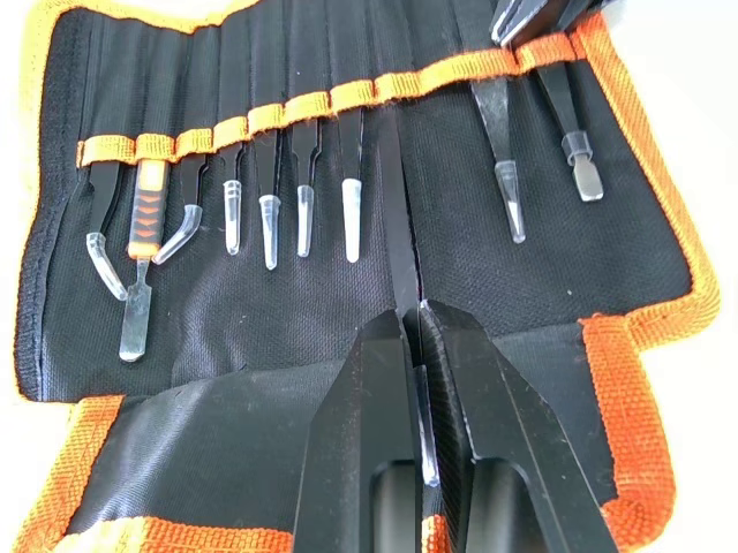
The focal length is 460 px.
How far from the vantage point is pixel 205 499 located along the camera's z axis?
10.2 cm

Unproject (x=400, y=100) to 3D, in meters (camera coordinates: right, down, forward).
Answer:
(0.010, -0.059, 0.156)

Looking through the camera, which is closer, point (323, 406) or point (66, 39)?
point (323, 406)

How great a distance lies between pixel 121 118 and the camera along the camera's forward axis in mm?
171

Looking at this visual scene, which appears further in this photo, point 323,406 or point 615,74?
point 615,74

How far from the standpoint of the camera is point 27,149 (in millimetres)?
158

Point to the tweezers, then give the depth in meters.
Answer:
[398, 220], 0.136 meters

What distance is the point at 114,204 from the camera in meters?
0.16

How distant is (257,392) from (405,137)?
0.09 meters

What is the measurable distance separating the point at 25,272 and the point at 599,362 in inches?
7.03

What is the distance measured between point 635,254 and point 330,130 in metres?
0.10

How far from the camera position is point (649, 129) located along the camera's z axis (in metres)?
0.13

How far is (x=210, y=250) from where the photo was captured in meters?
0.15

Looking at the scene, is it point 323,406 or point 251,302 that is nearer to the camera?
point 323,406

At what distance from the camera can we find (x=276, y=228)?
0.15 meters

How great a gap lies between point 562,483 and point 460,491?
1.3cm

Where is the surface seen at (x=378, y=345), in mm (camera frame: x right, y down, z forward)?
(1, 12, 77)

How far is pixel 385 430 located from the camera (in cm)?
6.0
